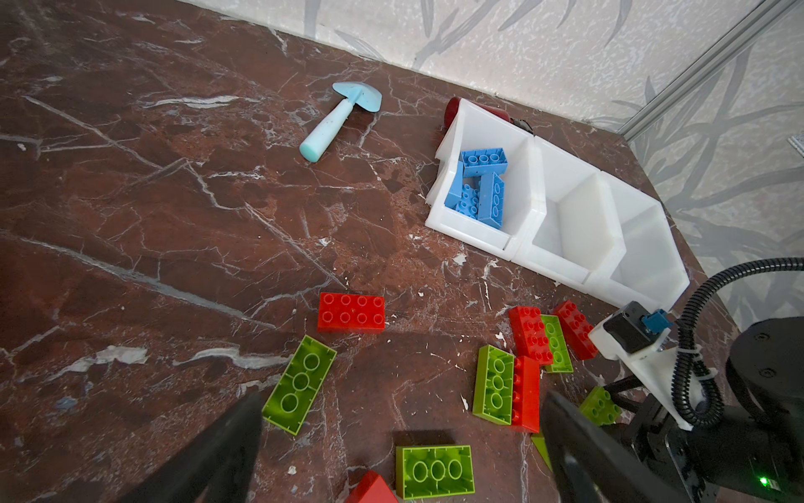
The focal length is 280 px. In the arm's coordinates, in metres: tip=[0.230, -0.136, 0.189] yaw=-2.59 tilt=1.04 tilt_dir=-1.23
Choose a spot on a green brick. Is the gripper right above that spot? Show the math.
Green brick: at (286, 409)
Spot straight below the gripper: (325, 425)
Error right in the image: about -0.034 m
Error up in the image: about 0.009 m
Image right, in the arm's axes = (cos(yaw), sin(yaw)) = (cos(-2.59), sin(-2.59)) = (-0.852, -0.524)
Image up, in the arm's axes = (-sin(yaw), cos(yaw)) = (0.524, -0.852)
Move = error right * image right + error up * image up = -0.034 * (-0.852, -0.524) + 0.009 * (0.524, -0.852) = (0.034, 0.010) m
New position = tip + move = (0.230, -0.136) + (0.034, 0.010) = (0.264, -0.126) m
Length of the move = sqrt(0.034^2 + 0.010^2) = 0.035 m
Lined up (within 0.02 m)? 0.035 >= 0.02, so no
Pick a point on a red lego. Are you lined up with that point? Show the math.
Red lego: at (347, 313)
Spot straight below the gripper: (325, 425)
Error right in the image: about 0.006 m
Error up in the image: about 0.084 m
Image right, in the arm's axes = (cos(yaw), sin(yaw)) = (cos(-2.59), sin(-2.59)) = (-0.852, -0.524)
Image up, in the arm's axes = (-sin(yaw), cos(yaw)) = (0.524, -0.852)
Move = error right * image right + error up * image up = 0.006 * (-0.852, -0.524) + 0.084 * (0.524, -0.852) = (0.039, -0.075) m
New position = tip + move = (0.230, -0.136) + (0.039, -0.075) = (0.269, -0.211) m
Length of the move = sqrt(0.039^2 + (-0.075)^2) = 0.085 m
Lined up (within 0.02 m)? 0.085 >= 0.02, so no
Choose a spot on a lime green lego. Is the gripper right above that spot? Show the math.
Lime green lego: at (495, 362)
Spot straight below the gripper: (325, 425)
Error right in the image: about 0.169 m
Error up in the image: about 0.053 m
Image right, in the arm's axes = (cos(yaw), sin(yaw)) = (cos(-2.59), sin(-2.59)) = (-0.852, -0.524)
Image up, in the arm's axes = (-sin(yaw), cos(yaw)) = (0.524, -0.852)
Move = error right * image right + error up * image up = 0.169 * (-0.852, -0.524) + 0.053 * (0.524, -0.852) = (-0.116, -0.134) m
New position = tip + move = (0.230, -0.136) + (-0.116, -0.134) = (0.114, -0.270) m
Length of the move = sqrt((-0.116)^2 + (-0.134)^2) = 0.177 m
Lined up (within 0.02 m)? 0.177 >= 0.02, so no
